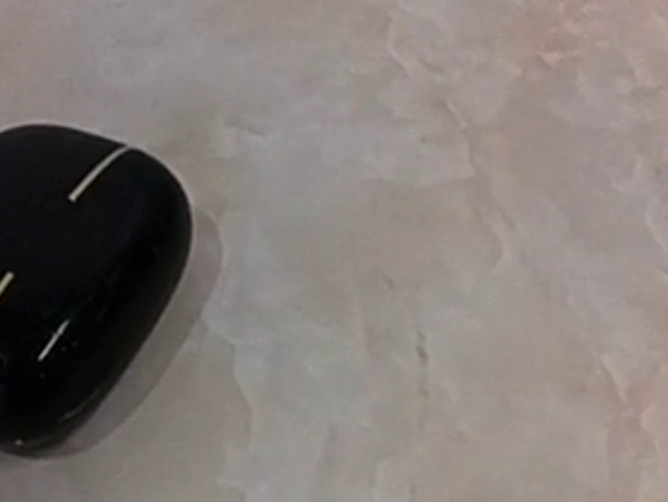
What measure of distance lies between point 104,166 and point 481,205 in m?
0.07

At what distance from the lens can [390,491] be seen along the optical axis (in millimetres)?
118

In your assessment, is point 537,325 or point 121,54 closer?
point 537,325

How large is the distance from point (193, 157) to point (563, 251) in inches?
2.80

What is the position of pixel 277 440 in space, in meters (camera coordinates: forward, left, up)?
(0.122, 0.008, -0.028)

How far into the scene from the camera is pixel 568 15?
196 mm

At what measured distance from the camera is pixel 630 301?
0.460 ft

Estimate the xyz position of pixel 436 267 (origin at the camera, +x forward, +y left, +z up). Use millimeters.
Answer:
(144, -17, -3)

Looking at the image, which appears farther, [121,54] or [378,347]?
[121,54]

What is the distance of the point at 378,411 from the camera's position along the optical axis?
0.413 ft

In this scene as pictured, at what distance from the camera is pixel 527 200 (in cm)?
15.5

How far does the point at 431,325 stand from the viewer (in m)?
0.14

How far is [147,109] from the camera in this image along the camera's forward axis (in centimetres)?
16.9

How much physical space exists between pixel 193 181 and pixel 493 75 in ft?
0.23

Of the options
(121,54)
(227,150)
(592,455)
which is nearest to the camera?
(592,455)

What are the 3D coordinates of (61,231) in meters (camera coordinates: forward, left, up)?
(0.118, 0.039, 0.003)

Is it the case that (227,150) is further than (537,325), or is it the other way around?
(227,150)

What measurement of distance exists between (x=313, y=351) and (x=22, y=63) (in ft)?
0.33

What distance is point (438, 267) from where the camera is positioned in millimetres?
144

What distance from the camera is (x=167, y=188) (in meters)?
0.13

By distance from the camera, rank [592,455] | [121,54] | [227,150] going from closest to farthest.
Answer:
1. [592,455]
2. [227,150]
3. [121,54]

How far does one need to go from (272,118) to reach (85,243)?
0.198 feet

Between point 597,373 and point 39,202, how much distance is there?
0.09 meters
